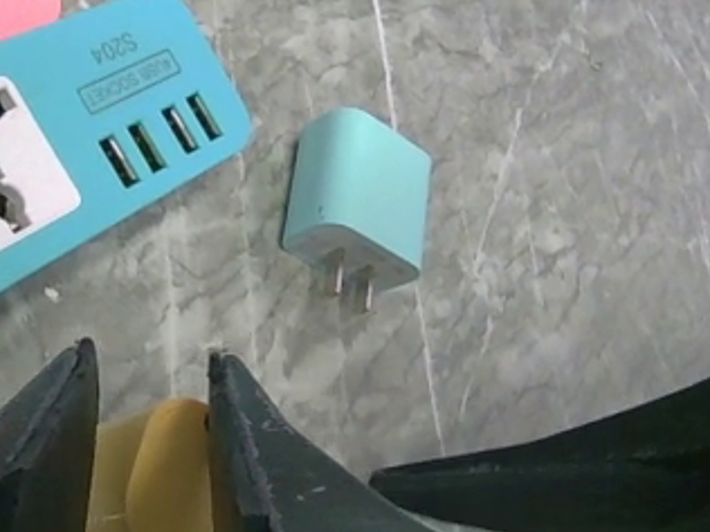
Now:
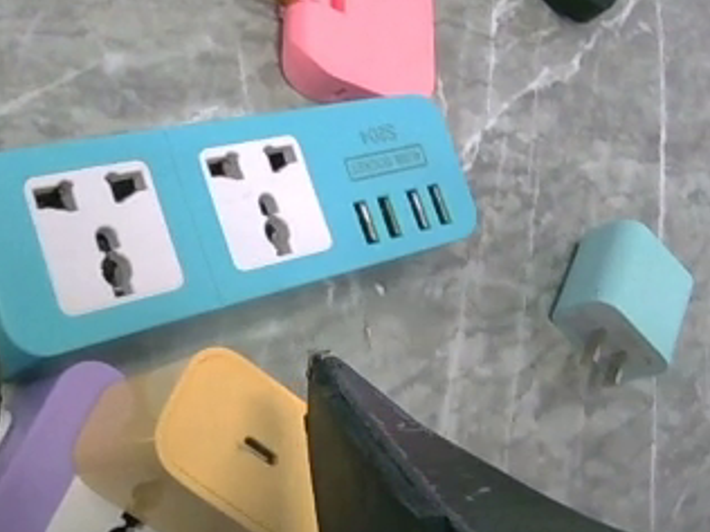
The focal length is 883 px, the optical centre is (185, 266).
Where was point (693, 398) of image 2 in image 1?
[458, 277]
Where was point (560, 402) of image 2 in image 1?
[312, 345]
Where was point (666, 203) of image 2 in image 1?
[390, 59]
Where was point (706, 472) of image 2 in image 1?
[486, 354]
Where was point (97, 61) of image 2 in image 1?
out of view
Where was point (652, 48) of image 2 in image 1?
out of view
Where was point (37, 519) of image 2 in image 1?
out of view
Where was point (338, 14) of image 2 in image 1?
out of view
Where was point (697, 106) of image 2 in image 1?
out of view
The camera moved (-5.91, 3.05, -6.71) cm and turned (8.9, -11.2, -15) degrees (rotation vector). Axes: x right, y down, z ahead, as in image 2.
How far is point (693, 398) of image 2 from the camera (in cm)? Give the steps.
In image 1: (458, 277)
Lens distortion: small
With the camera's turn undone = (458, 277) rotated by (-8.9, 11.2, 15) degrees = (636, 524)
Parallax in y = 524 - 398 = 126 px
Pixels from centre = 524 - 266 = 258 px
Depth = (focal length * move down - pixels from centre * move ahead) / parallax = (883 * 3.05 - 258 * (-6.71)) / 126 = (2693.15 - (-1731.18)) / 126 = 4424.33 / 126 = 35.1 cm
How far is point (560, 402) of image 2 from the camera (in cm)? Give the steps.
In image 1: (312, 345)
Lens distortion: small
With the camera's turn undone = (312, 345) rotated by (-8.9, 11.2, 15) degrees = (455, 549)
Parallax in y = 549 - 402 = 147 px
Pixels from centre = 549 - 266 = 283 px
Depth = (focal length * move down - pixels from centre * move ahead) / parallax = (883 * 3.05 - 283 * (-6.71)) / 147 = (2693.15 - (-1898.93)) / 147 = 4592.08 / 147 = 31.2 cm
